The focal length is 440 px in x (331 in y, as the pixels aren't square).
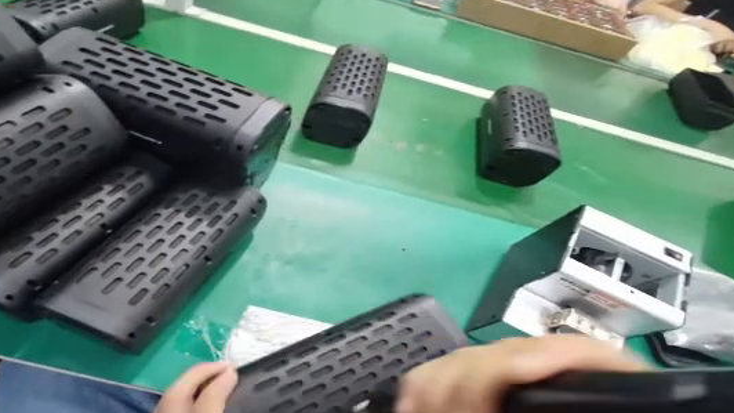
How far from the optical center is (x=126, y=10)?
0.680m

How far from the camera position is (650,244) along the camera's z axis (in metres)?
0.482

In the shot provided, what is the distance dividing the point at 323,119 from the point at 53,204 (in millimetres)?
380

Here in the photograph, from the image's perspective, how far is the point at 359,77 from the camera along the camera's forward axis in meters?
0.667

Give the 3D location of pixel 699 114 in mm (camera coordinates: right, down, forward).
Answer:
(763, -277, 1105)

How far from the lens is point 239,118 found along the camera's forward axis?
37.0cm

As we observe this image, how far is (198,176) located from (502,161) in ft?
1.517

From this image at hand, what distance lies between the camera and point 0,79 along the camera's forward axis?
300 millimetres

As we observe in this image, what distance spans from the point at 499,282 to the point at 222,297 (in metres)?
0.344

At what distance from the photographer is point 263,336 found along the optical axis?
428 millimetres

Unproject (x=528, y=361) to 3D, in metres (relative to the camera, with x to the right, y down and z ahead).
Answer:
(0.060, 0.077, 0.165)

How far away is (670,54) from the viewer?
4.280 feet

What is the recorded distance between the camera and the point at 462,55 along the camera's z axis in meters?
1.428

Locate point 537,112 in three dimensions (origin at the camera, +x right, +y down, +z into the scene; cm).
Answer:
(27.1, -19.9, 74.4)

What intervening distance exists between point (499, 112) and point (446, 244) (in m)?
0.335

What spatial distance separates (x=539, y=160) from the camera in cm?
69.3

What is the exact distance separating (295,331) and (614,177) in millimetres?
694
